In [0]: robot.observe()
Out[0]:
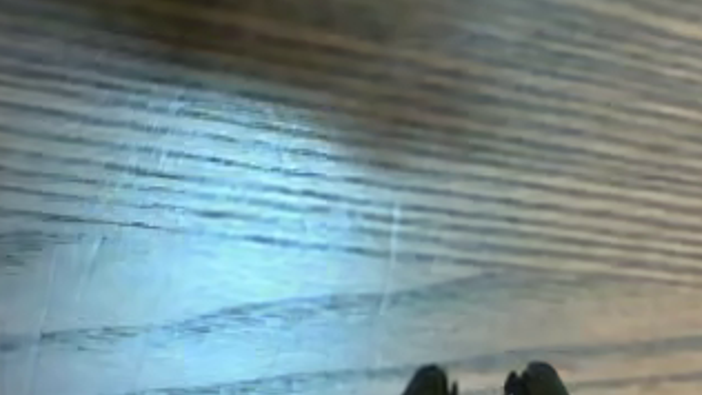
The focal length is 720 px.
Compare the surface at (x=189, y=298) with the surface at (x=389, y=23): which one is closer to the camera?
the surface at (x=389, y=23)
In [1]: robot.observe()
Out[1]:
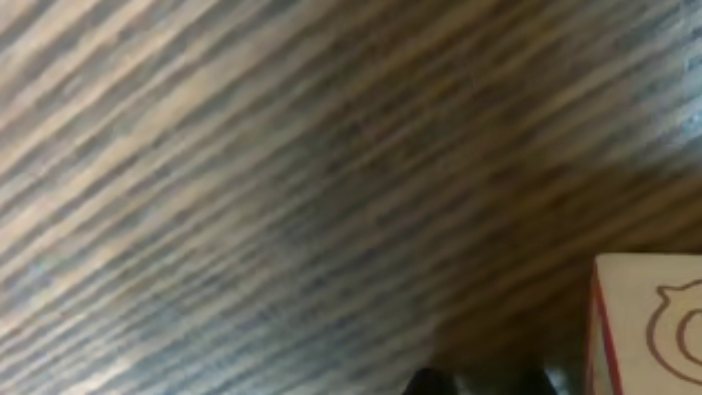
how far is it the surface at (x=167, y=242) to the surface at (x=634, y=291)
~5.7 cm
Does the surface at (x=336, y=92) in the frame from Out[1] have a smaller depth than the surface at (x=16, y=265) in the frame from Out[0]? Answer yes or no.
yes
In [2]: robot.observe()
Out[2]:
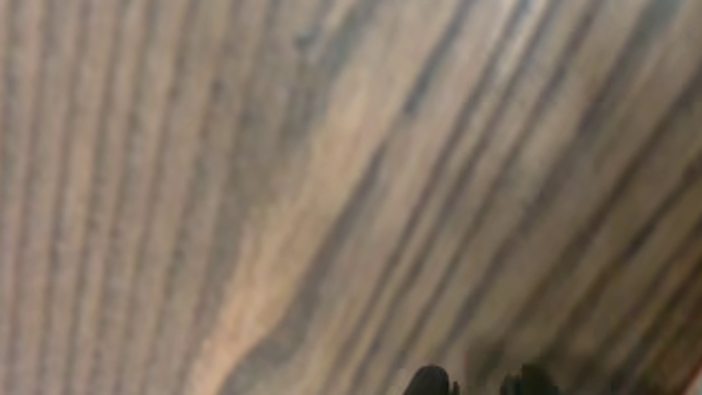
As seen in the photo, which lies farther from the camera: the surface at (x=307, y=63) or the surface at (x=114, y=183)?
the surface at (x=114, y=183)
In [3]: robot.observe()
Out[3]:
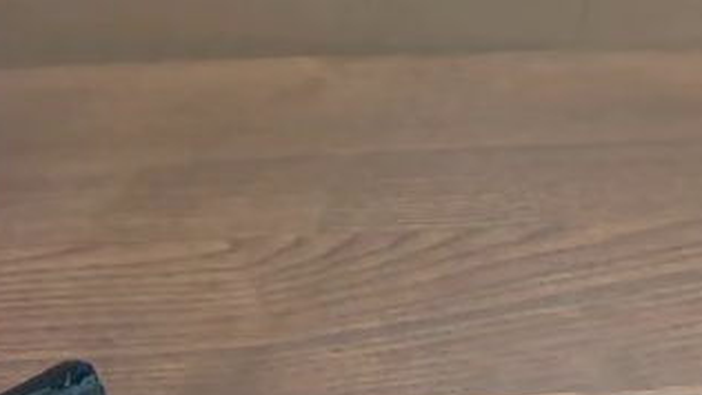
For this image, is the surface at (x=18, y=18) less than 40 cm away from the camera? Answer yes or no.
no
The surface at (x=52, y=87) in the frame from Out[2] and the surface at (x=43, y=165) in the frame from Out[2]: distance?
~1.5 cm
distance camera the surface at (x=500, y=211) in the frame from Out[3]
~40.9 cm
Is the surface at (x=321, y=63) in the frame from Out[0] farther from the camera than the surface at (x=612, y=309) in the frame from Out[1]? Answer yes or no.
yes
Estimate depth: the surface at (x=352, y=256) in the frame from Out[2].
~11.3 cm
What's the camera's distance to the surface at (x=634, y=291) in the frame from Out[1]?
~7.5 cm
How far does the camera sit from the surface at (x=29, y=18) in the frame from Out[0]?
~9.8 cm
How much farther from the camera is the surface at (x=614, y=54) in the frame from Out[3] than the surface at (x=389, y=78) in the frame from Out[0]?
47.4 cm
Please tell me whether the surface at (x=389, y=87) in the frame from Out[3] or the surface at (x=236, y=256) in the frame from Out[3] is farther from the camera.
the surface at (x=389, y=87) in the frame from Out[3]
